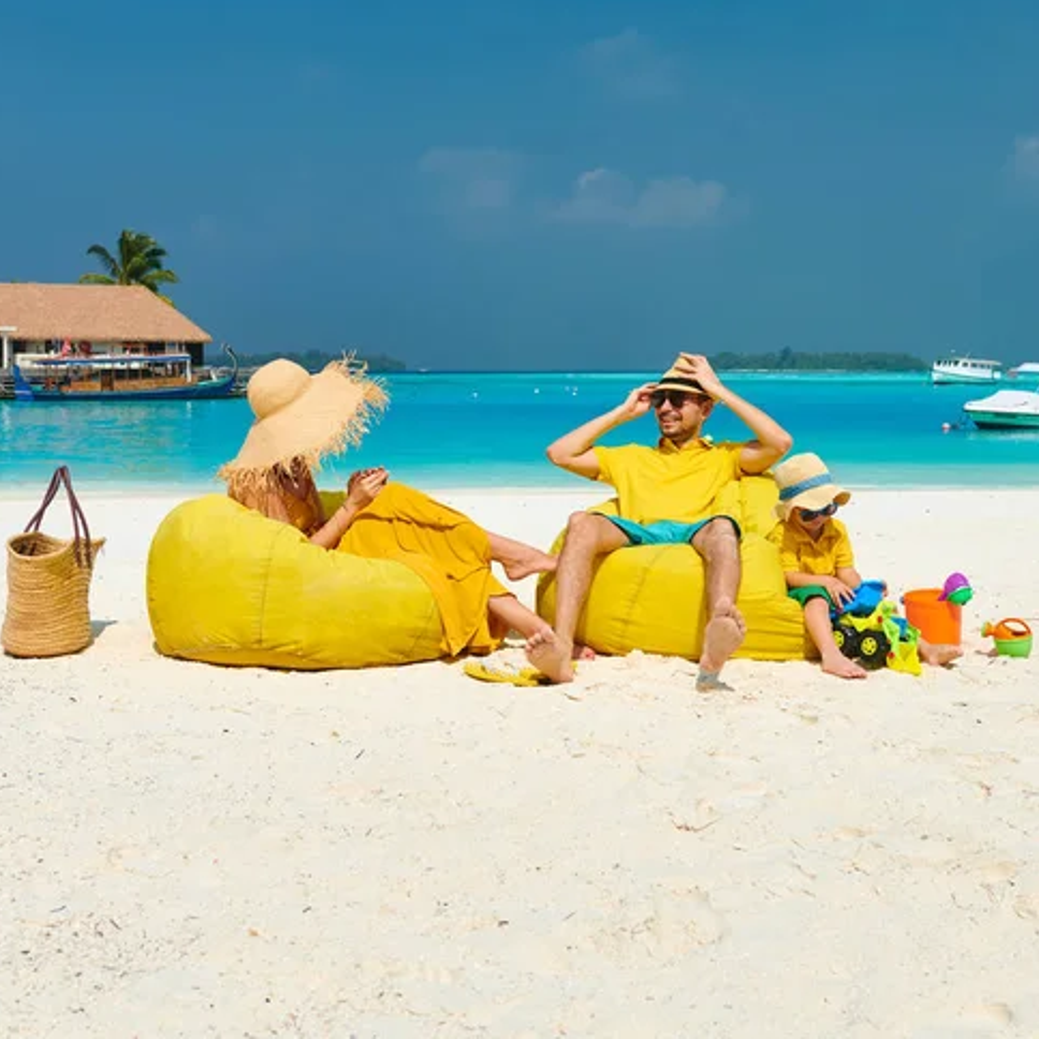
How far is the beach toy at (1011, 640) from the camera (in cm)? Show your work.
Endpoints: (982, 634), (1033, 634)
Actual span ≈ 21.4 cm
Span in pixels = 1033 - 982 = 51 px
Focal length ≈ 1220 px
Depth = focal length × actual span / span in pixels = 1220 × 21.4 / 51 = 511.9 cm
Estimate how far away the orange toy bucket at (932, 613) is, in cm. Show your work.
Endpoints: (904, 614), (961, 614)
Actual span ≈ 24.9 cm
Span in pixels = 961 - 904 = 57 px
Depth = focal length × actual span / span in pixels = 1220 × 24.9 / 57 = 532.9 cm
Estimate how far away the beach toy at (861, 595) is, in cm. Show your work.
Endpoints: (878, 579), (853, 615)
Actual span ≈ 18.0 cm
Span in pixels = √((878 - 853)² + (615 - 579)²) = 44 px
Depth = focal length × actual span / span in pixels = 1220 × 18.0 / 44 = 499.1 cm
